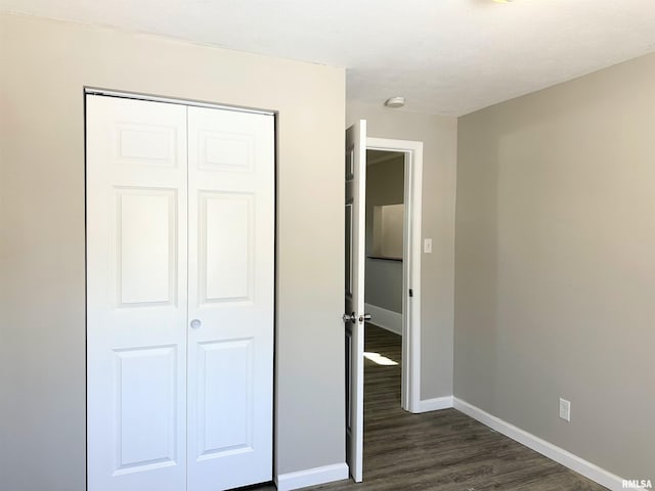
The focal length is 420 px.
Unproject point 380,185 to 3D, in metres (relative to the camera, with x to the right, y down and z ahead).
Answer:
(0.84, -0.95, 6.70)

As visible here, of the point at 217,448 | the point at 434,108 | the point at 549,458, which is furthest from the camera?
the point at 434,108

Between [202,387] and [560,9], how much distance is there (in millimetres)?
2432

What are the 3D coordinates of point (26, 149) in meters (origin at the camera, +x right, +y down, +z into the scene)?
(-1.34, -0.43, 1.88)

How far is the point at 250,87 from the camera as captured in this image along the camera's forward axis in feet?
7.34

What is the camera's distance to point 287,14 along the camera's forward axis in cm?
182

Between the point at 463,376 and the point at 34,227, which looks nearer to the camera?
the point at 34,227

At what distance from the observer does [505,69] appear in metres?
2.45

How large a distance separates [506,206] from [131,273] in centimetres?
252

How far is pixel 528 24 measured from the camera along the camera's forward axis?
1885 mm

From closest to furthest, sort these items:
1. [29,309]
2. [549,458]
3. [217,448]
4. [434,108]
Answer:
[29,309], [217,448], [549,458], [434,108]

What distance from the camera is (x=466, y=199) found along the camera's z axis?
342 cm

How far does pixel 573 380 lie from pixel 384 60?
2222 mm

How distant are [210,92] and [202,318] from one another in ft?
3.86

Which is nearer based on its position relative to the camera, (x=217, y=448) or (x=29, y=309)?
(x=29, y=309)

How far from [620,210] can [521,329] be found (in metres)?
1.02

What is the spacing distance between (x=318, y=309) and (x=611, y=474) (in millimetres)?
1894

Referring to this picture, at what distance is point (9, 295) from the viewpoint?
1.87m

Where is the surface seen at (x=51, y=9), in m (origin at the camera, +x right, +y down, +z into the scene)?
(-1.18, -1.01, 1.80)

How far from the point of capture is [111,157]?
203 cm

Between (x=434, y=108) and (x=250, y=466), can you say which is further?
(x=434, y=108)

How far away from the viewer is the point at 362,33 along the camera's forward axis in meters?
1.99

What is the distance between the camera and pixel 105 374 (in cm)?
205
